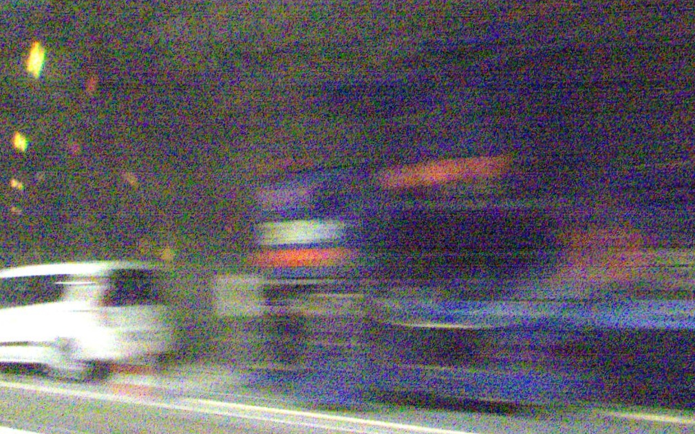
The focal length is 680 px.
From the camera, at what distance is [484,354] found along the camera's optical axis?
8.43m

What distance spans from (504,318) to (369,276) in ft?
6.55

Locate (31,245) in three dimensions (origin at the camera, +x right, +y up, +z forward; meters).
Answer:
(-7.70, -0.68, 16.26)

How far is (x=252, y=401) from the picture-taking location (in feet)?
28.3

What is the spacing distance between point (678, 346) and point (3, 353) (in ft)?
33.1

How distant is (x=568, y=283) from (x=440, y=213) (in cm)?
224

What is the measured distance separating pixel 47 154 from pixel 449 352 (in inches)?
410

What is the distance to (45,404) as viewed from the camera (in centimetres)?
838

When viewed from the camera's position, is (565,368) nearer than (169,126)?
Yes

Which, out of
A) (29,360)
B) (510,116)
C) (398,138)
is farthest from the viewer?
(29,360)

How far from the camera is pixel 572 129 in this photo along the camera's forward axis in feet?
31.5

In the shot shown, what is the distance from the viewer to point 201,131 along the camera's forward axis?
12583 mm

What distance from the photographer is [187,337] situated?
44.4 feet

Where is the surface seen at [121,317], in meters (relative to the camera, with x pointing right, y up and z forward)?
(-3.59, -1.53, 10.52)

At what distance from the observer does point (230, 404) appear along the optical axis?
27.2ft

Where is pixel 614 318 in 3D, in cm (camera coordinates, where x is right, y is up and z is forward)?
(279, -102, 709)

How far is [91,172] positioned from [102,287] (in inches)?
195

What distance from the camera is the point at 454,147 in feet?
28.4

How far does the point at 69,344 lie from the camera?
33.7 feet

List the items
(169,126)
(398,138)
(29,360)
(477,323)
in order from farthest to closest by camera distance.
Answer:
(169,126) > (29,360) > (398,138) > (477,323)

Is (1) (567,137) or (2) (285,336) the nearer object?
(2) (285,336)

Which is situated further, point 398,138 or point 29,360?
point 29,360

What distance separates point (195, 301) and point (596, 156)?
26.4 ft
